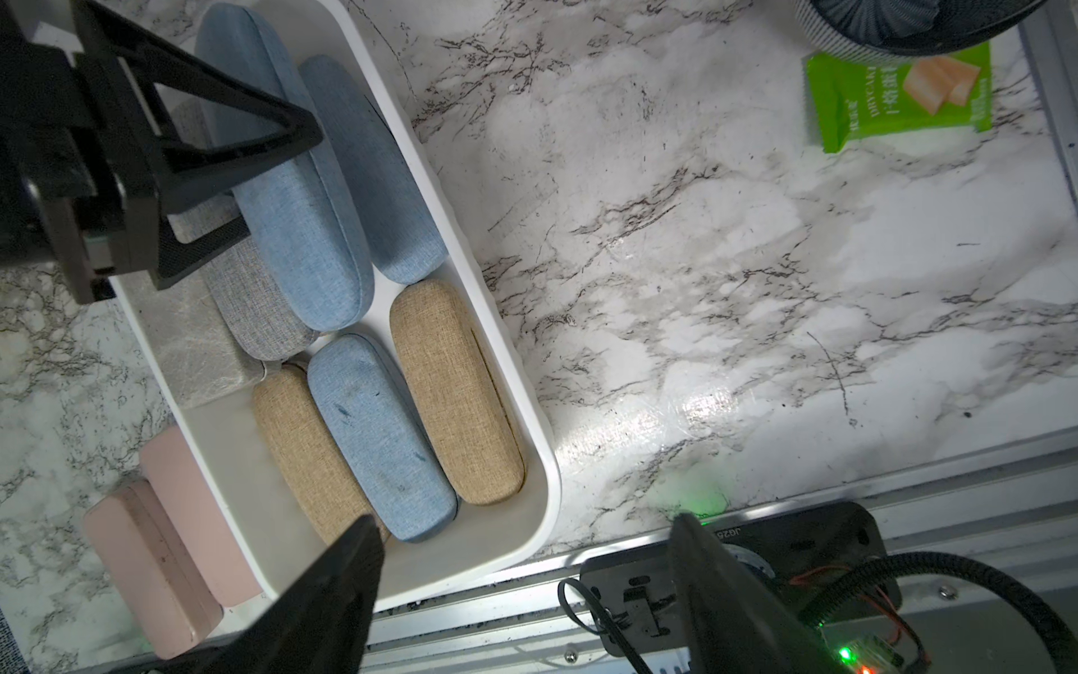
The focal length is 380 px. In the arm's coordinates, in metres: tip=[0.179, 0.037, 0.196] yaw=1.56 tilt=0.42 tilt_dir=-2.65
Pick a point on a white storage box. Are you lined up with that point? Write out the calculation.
White storage box: at (492, 537)
Spot straight below the gripper: (583, 377)
Offset right in the image ≈ -0.055 m
Offset up in the image ≈ -0.095 m
Image right, in the arm's axes = (cos(yaw), sin(yaw)) = (cos(1.56), sin(1.56)) = (0.011, 1.000)
Image up, in the arm's axes = (-sin(yaw), cos(yaw)) = (-1.000, 0.011)
Move = offset right * image right + offset up * image up = -0.055 * (0.011, 1.000) + (-0.095) * (-1.000, 0.011) = (0.094, -0.056) m
Target = tip + move = (0.179, 0.037) + (0.094, -0.056) = (0.273, -0.019) m
Length of the move = sqrt(0.094^2 + (-0.056)^2) = 0.109 m
Lined up (within 0.02 m)? 0.109 >= 0.02, so no
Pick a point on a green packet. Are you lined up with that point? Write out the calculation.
Green packet: at (933, 92)
Spot straight below the gripper: (583, 377)
Offset right in the image ≈ 0.188 m
Offset up in the image ≈ 0.162 m
Image right, in the arm's axes = (cos(yaw), sin(yaw)) = (cos(1.56), sin(1.56)) = (0.011, 1.000)
Image up, in the arm's axes = (-sin(yaw), cos(yaw)) = (-1.000, 0.011)
Move = offset right * image right + offset up * image up = 0.188 * (0.011, 1.000) + 0.162 * (-1.000, 0.011) = (-0.160, 0.190) m
Target = tip + move = (0.179, 0.037) + (-0.160, 0.190) = (0.019, 0.227) m
Length of the move = sqrt((-0.160)^2 + 0.190^2) = 0.248 m
Lined up (within 0.02 m)? 0.248 >= 0.02, so no
